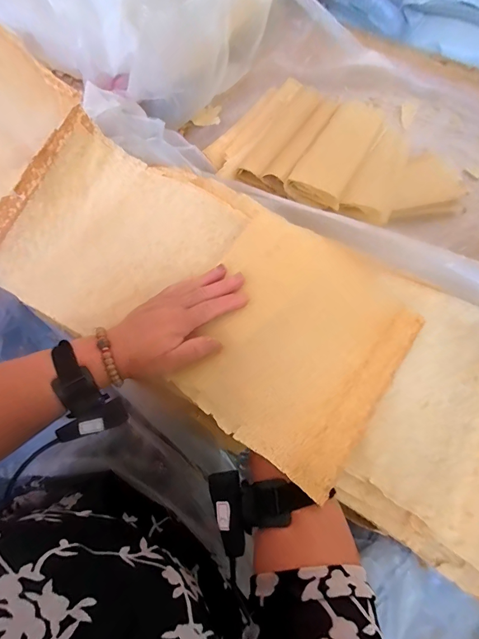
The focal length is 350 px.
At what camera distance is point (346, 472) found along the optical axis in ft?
1.22

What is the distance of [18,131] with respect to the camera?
561mm

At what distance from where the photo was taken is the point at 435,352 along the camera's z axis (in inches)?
16.37

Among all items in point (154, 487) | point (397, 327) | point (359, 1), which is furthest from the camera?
point (359, 1)

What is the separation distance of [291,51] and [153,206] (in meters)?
0.57

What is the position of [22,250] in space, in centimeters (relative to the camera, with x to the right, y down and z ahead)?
(-31.8, -10.1, 50.6)

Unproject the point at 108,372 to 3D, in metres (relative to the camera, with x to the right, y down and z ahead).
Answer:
(-0.137, 0.055, 0.363)

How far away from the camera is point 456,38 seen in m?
1.22

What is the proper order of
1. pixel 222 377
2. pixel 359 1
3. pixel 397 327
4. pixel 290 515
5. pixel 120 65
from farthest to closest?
pixel 359 1 > pixel 120 65 > pixel 397 327 > pixel 222 377 > pixel 290 515

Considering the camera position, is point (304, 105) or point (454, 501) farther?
point (304, 105)

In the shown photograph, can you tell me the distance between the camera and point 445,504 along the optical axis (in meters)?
0.37

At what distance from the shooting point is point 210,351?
1.242ft

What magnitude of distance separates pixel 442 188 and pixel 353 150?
187mm

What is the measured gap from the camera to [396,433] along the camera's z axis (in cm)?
39.2

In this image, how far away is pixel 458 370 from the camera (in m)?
0.41

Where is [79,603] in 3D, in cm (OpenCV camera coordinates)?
(-10.3, 18.3, 22.3)

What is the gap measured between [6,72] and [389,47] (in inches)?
32.56

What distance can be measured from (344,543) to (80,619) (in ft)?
0.66

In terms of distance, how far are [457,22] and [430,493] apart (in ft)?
5.08

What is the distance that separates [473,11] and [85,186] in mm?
1430

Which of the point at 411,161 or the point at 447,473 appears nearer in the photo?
the point at 447,473

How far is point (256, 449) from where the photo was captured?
0.31 meters

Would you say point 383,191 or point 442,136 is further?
point 442,136
